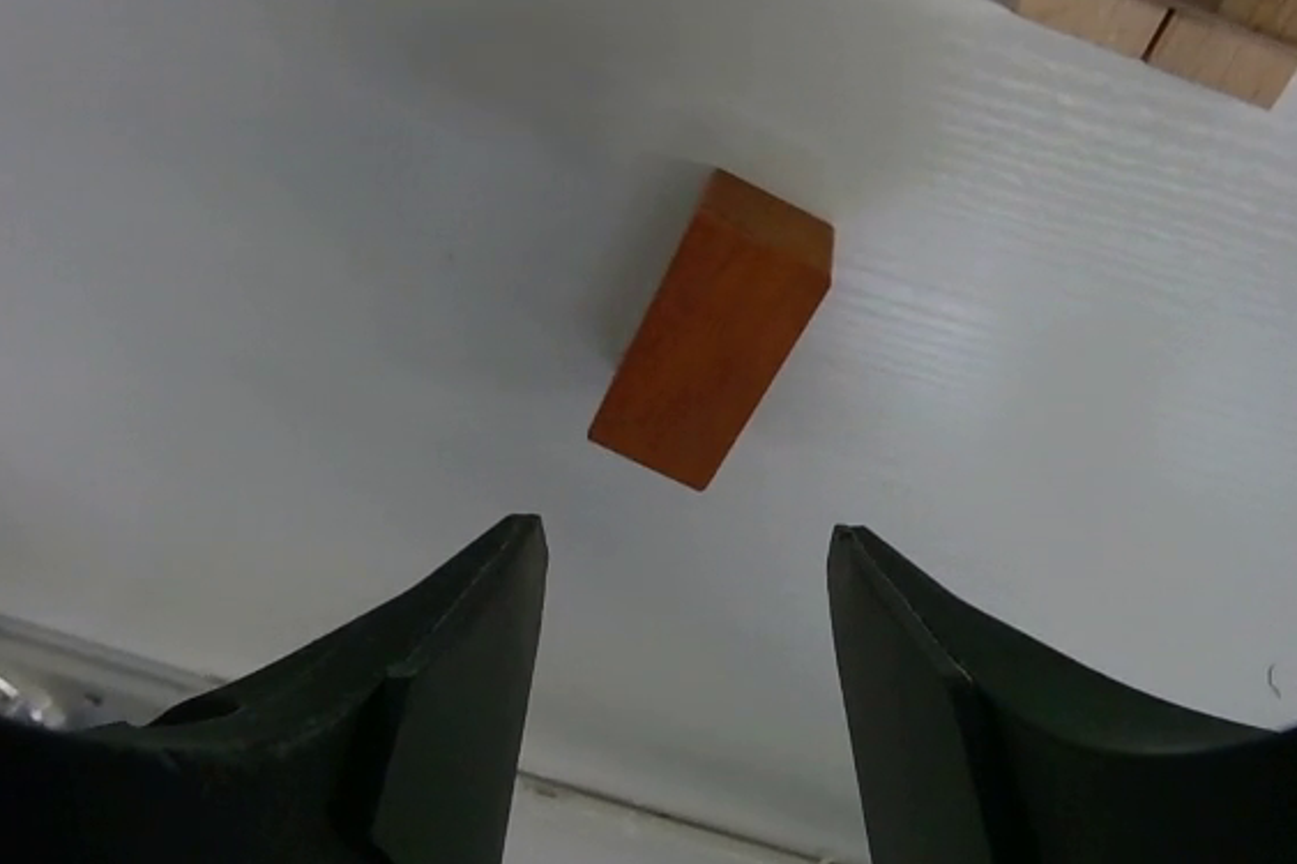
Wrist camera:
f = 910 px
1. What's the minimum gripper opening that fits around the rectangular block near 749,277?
3cm
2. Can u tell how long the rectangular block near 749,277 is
6cm
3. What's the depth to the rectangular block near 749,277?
18cm
